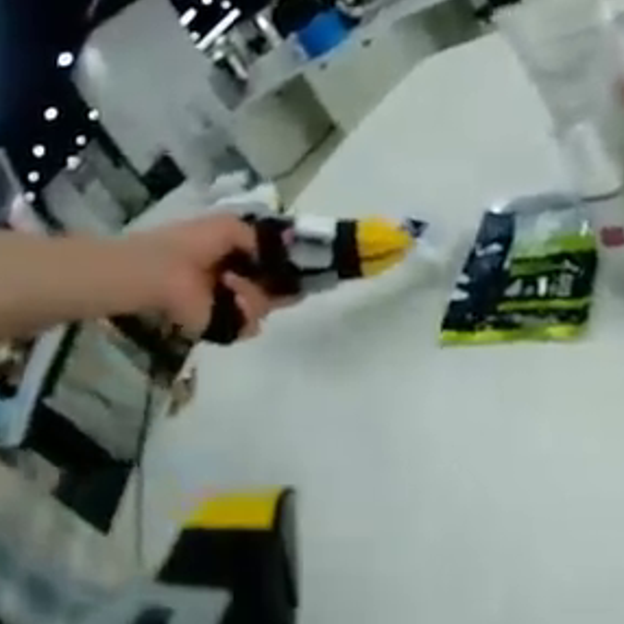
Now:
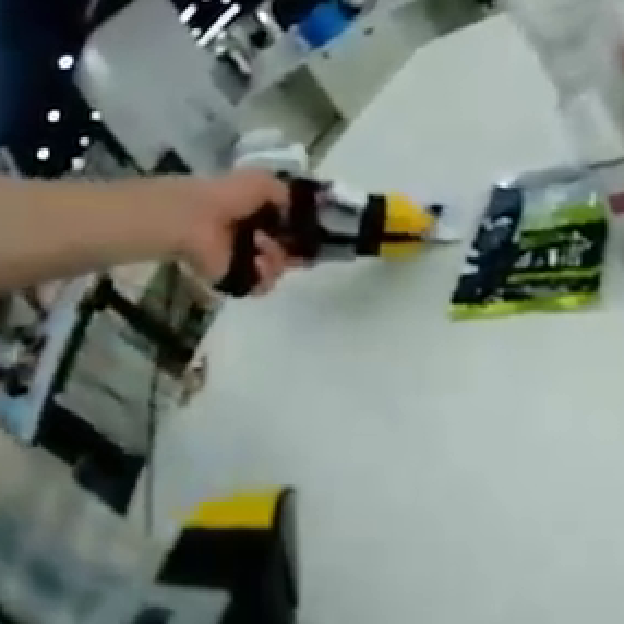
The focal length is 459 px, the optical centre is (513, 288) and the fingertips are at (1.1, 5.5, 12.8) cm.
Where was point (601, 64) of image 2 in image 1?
[598, 97]
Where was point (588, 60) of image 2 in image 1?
[586, 92]
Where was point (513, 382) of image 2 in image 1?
[501, 409]
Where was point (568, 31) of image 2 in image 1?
[567, 65]
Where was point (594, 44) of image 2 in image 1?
[593, 78]
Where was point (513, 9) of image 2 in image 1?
[514, 38]
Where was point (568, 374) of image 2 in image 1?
[556, 402]
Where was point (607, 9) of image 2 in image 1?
[607, 44]
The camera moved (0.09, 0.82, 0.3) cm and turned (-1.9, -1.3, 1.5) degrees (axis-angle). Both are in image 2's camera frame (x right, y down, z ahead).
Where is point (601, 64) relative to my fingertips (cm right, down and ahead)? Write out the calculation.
Match in image 1: (598, 97)
Lens distortion: too large to triangulate
Depth ≈ 21.9 cm
Right of the camera ≈ 4.6 cm
Down from the camera ≈ -11.9 cm
From the fingertips = (right, down, depth) - fingertips = (4.6, -11.9, 21.9) - (1.1, 5.5, 12.8) = (3.5, -17.4, 9.1) cm
Is that point where the fingertips would close? no
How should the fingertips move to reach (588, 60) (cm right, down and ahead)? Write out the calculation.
Match in image 1: (586, 92)
Lens distortion: too large to triangulate
Depth ≈ 21.9 cm
Right of the camera ≈ 3.9 cm
Down from the camera ≈ -12.1 cm
From the fingertips = (right, down, depth) - fingertips = (3.9, -12.1, 21.9) - (1.1, 5.5, 12.8) = (2.8, -17.6, 9.1) cm
Is that point where the fingertips would close? no
